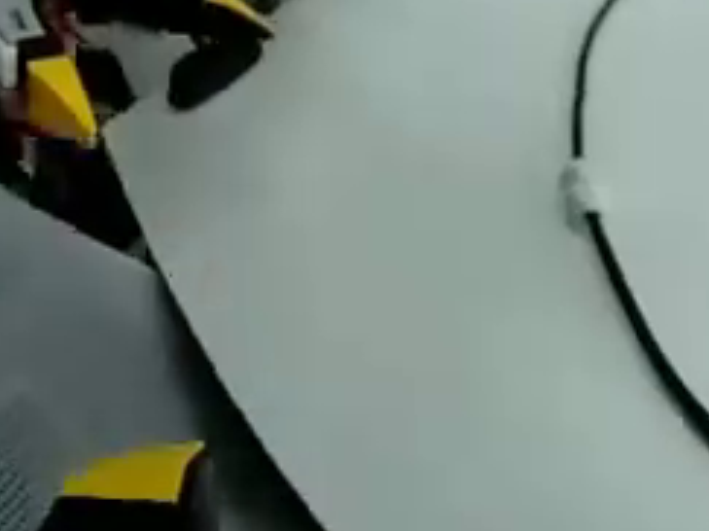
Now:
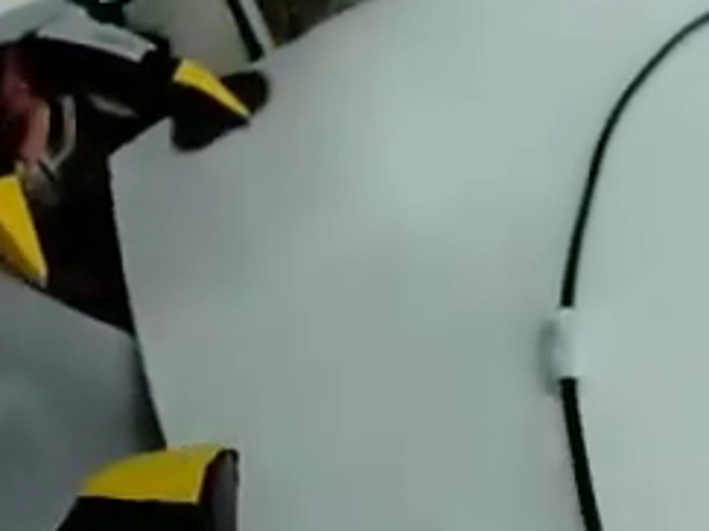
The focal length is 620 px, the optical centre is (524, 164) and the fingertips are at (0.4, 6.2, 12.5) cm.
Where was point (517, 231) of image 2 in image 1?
[519, 126]
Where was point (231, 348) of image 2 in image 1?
[257, 254]
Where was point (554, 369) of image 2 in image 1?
[578, 210]
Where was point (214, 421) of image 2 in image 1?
[249, 328]
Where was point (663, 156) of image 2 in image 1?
[641, 69]
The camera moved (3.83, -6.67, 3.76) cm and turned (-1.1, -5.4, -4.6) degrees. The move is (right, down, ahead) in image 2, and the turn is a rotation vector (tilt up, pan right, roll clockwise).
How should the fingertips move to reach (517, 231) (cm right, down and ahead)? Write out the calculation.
In image 1: (519, 126)
Lens distortion: small
Corrected for the turn = (519, 126) rotated by (1.1, 5.4, 4.6) degrees = (581, 116)
Parallax in y = 116 - 231 = -115 px
Pixels from centre = 116 - 164 = -48 px
Depth = (focal length · move down - pixels from centre · move ahead) / parallax = (620 · (-6.67) - (-48) · 3.76) / (-115) = (-4135.4 - (-180.48)) / (-115) = -3954.92 / (-115) = 34.4 cm
Right of the camera = (x - centre x) · depth / focal length = (517 - 524) · 34.4 / 620 = -0.4 cm
Down from the camera = (y - centre y) · depth / focal length = (231 - 164) · 34.4 / 620 = 3.7 cm
Offset = (right, down, depth) - fingertips = (-0.4, 3.7, 34.4) - (0.4, 6.2, 12.5) = (-0.8, -2.5, 21.9) cm
Between the fingers? no
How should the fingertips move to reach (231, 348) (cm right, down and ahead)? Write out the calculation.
In image 1: (257, 254)
Lens distortion: too large to triangulate
Depth by eye ≈ 30.7 cm
Right of the camera ≈ -16.3 cm
Down from the camera ≈ 10.3 cm
Offset = (right, down, depth) - fingertips = (-16.3, 10.3, 30.7) - (0.4, 6.2, 12.5) = (-16.7, 4.1, 18.2) cm
Between the fingers? no
